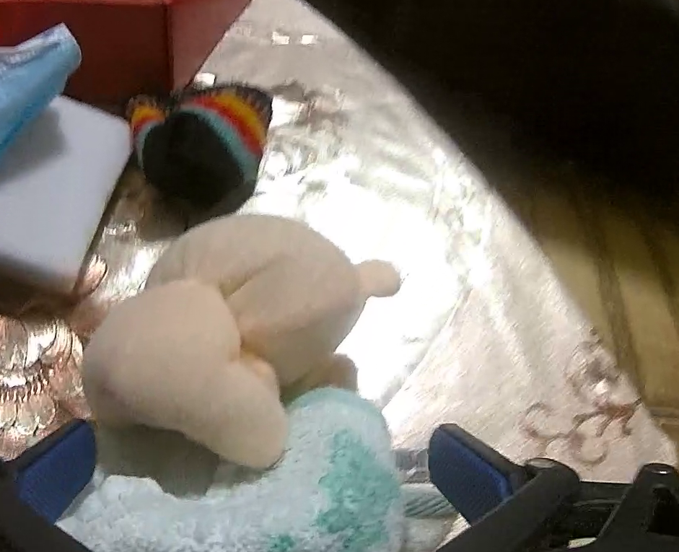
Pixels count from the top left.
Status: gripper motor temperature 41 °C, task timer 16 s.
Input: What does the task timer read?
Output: 16 s
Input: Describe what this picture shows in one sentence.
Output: A cream-coloured soft toy and several other items lie on a shiny, patterned cloth in front of a gripper with blue pads.
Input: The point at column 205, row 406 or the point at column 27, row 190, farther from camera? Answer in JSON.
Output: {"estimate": "point at column 27, row 190"}
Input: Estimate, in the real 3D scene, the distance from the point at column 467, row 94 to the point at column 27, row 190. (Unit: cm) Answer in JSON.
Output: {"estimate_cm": 62.3}
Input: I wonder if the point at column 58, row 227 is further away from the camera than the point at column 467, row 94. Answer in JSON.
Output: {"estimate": false}
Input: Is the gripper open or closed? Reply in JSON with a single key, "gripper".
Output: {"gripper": "open"}
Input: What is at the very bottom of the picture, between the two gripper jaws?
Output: A fluffy white and teal fabric item
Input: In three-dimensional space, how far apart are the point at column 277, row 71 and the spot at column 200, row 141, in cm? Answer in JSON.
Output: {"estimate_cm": 13.4}
